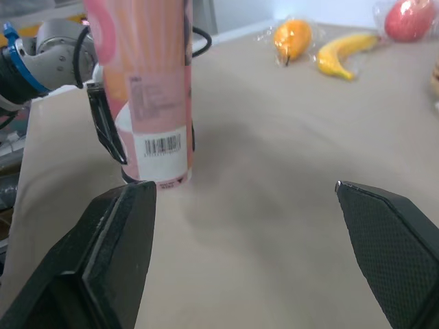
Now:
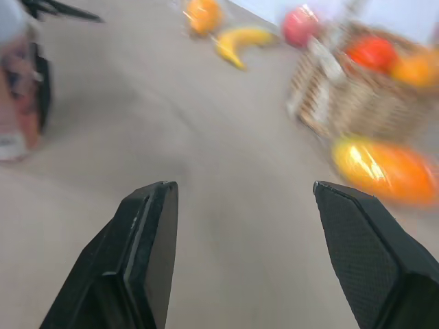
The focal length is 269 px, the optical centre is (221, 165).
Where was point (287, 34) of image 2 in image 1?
[395, 32]
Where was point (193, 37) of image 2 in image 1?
[287, 63]
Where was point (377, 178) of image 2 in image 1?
out of view
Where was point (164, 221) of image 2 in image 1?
on the gripper
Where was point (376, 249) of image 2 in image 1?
on the gripper
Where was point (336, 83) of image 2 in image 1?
out of view
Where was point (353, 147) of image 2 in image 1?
out of view
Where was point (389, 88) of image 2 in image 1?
out of view
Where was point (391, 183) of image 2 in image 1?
out of view
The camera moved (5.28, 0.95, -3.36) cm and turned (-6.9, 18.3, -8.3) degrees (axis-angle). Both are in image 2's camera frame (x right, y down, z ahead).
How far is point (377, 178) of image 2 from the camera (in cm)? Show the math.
Same point in image 1: out of view, so can't triangulate
Depth ≈ 30.1 cm
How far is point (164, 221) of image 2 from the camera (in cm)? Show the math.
Same point in image 1: it moves with the camera, so can't triangulate
Depth ≈ 7.4 cm
